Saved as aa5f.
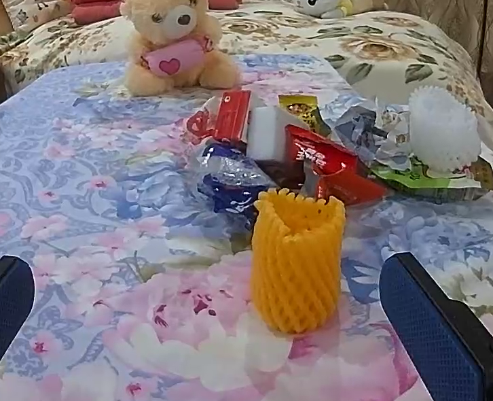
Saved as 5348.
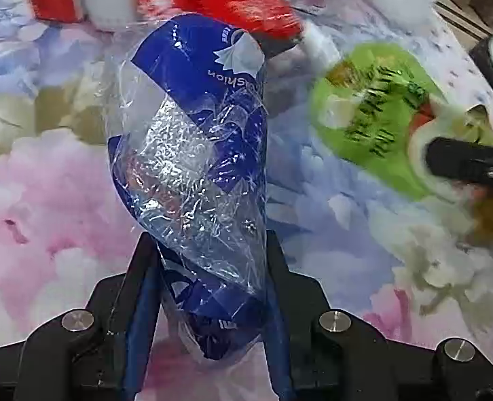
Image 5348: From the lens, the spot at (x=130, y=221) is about 0.15 metres away.
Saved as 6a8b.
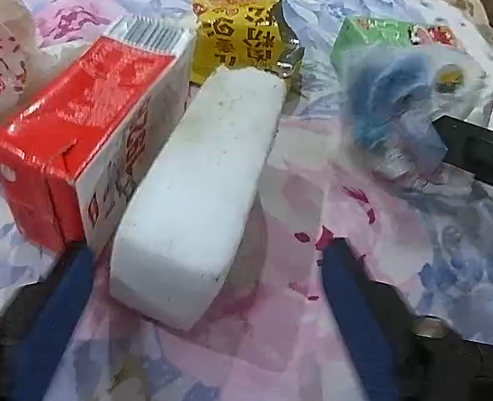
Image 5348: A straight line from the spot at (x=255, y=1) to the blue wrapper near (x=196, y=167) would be 0.10 metres long.
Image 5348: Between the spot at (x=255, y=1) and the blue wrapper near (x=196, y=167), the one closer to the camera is the blue wrapper near (x=196, y=167).
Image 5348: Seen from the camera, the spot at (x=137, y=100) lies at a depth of 0.11 metres.
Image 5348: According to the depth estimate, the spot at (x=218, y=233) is 0.10 metres from the camera.
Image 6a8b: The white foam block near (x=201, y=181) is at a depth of 0.11 metres.
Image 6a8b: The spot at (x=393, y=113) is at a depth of 0.16 metres.
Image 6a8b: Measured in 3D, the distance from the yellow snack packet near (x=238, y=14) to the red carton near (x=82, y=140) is 0.10 metres.
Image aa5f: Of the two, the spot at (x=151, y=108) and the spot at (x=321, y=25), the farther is the spot at (x=321, y=25).
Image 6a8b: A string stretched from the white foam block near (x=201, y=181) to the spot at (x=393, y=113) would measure 0.10 metres.
